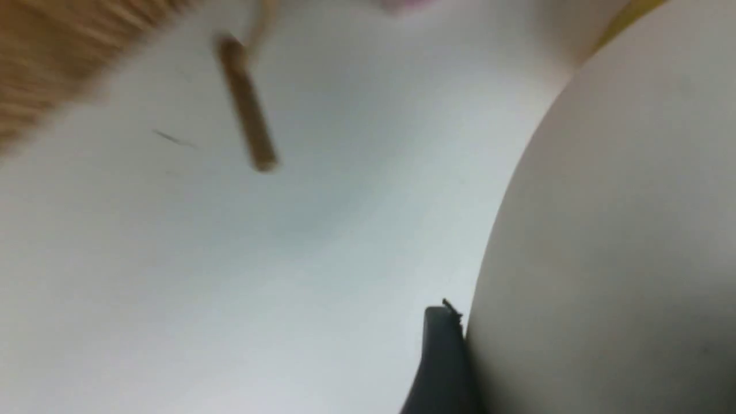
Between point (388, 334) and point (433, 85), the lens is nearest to point (433, 85).
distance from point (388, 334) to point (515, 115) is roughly 0.110 m
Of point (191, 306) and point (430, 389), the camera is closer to point (430, 389).
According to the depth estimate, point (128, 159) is 0.192 m from the camera.
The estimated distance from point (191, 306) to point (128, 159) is 0.067 m.
